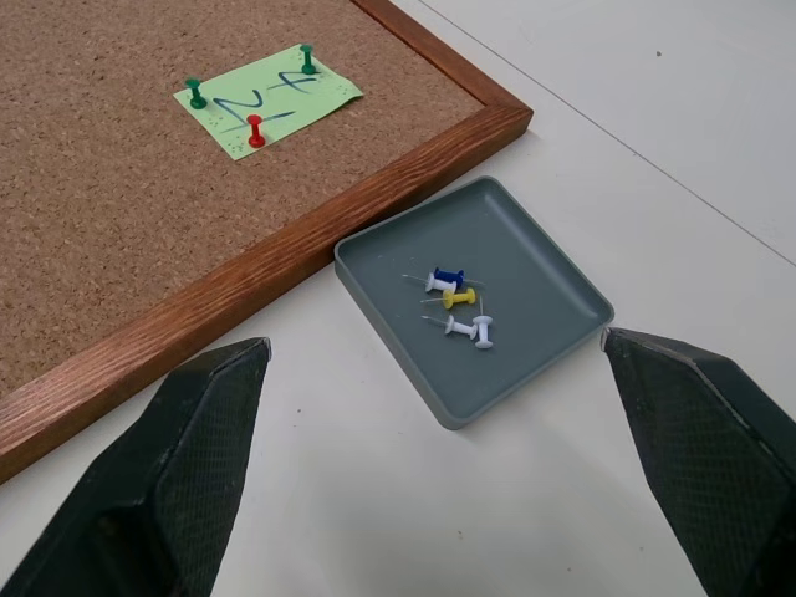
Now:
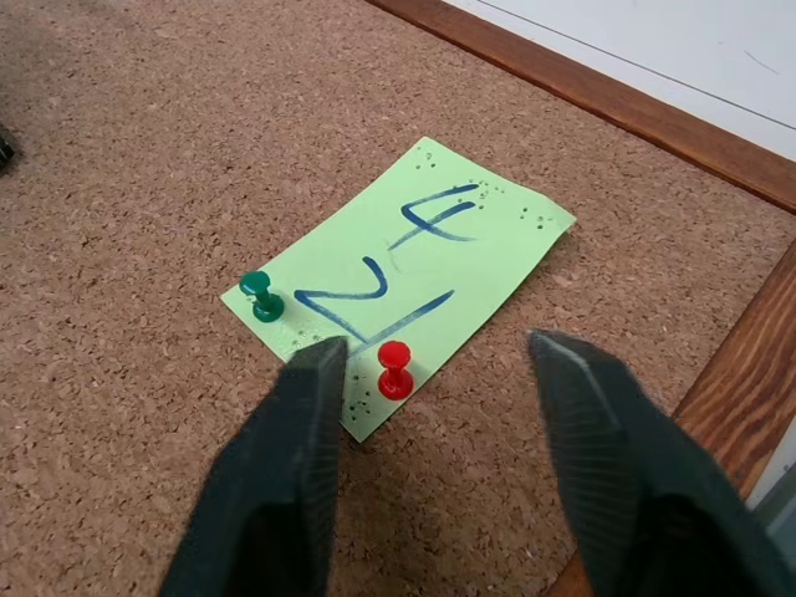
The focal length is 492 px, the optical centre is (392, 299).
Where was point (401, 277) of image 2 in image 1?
[270, 101]
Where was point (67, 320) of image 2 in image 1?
[87, 93]
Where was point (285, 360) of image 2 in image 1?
[204, 125]
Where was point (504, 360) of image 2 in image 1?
[312, 140]
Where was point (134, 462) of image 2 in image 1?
[124, 154]
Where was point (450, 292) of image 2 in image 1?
[294, 112]
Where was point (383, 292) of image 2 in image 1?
[259, 106]
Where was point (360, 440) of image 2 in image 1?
[234, 160]
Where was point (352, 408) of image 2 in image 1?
[233, 148]
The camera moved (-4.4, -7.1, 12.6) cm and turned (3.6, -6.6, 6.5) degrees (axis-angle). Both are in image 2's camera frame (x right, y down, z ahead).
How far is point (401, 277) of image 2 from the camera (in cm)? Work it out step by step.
Match in image 1: (270, 101)
Lens distortion: small
Without the rotation = (270, 101) rotated by (-3.6, 6.6, -6.5) degrees = (312, 151)
Disparity in y = 151 - 277 = -126 px
Pixels from centre = 151 - 299 = -148 px
Depth = (focal length * move down - pixels from centre * move ahead) / disparity = (492 * (-7.1) - (-148) * 12.6) / (-126) = (-3493.2 - (-1864.8)) / (-126) = -1628.4 / (-126) = 12.9 cm
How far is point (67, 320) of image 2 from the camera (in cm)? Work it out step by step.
Match in image 1: (87, 93)
Lens distortion: small
Without the rotation = (87, 93) rotated by (-3.6, 6.6, -6.5) degrees = (148, 169)
Disparity in y = 169 - 320 = -151 px
Pixels from centre = 169 - 299 = -130 px
Depth = (focal length * move down - pixels from centre * move ahead) / disparity = (492 * (-7.1) - (-130) * 12.6) / (-151) = (-3493.2 - (-1638)) / (-151) = -1855.2 / (-151) = 12.3 cm
